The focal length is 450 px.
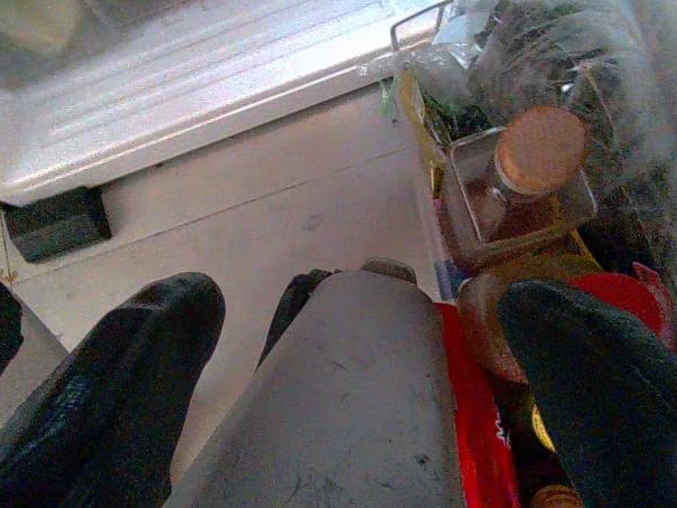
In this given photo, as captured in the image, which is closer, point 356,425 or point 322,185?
point 356,425

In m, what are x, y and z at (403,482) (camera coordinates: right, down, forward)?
(0.013, 0.045, 0.091)

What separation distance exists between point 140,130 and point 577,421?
53.2 cm

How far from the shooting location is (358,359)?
0.441 ft

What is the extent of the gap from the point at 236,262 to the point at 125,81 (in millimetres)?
245

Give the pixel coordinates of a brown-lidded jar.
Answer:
(542,148)

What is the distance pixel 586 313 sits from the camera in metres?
0.08

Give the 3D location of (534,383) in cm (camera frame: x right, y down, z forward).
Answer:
(4.1, 2.7, 9.5)

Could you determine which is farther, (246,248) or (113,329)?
(246,248)

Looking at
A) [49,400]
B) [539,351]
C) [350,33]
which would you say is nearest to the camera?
[49,400]

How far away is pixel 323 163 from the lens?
1.800 ft

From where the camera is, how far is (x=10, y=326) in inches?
12.39

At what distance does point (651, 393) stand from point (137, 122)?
1.797ft

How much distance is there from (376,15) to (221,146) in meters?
0.25

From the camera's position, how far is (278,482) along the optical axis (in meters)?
0.09

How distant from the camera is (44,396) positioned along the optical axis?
6.1cm

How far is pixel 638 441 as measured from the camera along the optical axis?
66 mm

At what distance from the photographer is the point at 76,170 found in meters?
0.54
